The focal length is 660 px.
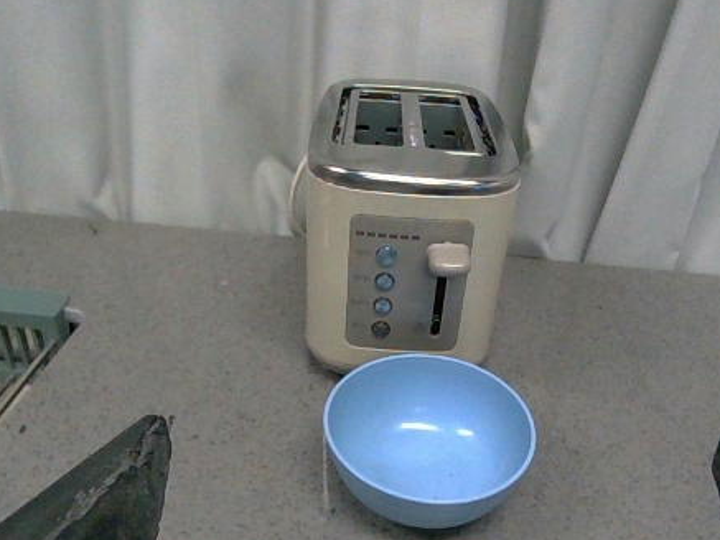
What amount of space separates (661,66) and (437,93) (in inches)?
8.19

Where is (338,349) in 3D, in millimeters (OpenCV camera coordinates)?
(-16, 62, 508)

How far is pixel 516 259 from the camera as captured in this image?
73.6 centimetres

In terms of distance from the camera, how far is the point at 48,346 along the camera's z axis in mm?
605

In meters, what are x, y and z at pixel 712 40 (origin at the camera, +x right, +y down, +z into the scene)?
(0.318, -0.206, 0.597)

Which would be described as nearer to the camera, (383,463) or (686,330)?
(383,463)

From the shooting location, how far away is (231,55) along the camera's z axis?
671mm

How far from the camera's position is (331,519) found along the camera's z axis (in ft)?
1.35

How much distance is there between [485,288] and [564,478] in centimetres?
14.6

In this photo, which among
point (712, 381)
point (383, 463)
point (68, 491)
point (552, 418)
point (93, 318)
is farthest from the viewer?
point (93, 318)

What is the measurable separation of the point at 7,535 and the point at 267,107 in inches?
26.36

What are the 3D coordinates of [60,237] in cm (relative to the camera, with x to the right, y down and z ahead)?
(-33.5, -3.5, 74.4)

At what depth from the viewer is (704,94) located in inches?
24.44

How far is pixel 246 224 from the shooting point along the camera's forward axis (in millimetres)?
773

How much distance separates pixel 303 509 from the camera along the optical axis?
0.42 meters

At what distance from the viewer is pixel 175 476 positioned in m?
0.44

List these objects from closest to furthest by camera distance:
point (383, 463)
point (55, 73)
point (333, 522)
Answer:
point (333, 522)
point (383, 463)
point (55, 73)

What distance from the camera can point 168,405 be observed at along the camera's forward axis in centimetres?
49.9

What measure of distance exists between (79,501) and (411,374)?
1.337ft

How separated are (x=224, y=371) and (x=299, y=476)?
132 mm

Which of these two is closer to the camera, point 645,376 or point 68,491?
point 68,491

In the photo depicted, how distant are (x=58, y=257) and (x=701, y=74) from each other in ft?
2.17
